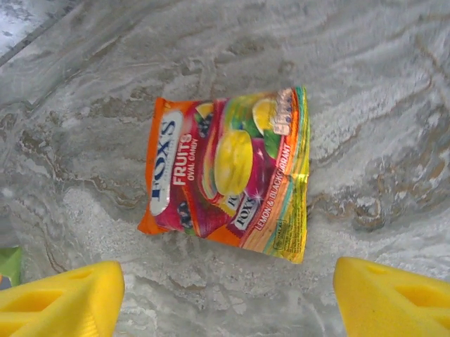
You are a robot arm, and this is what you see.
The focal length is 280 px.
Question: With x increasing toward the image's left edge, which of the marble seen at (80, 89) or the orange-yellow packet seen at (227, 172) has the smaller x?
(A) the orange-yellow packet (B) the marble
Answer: A

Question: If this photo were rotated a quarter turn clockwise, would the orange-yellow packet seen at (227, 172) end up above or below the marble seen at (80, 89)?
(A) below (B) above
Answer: A

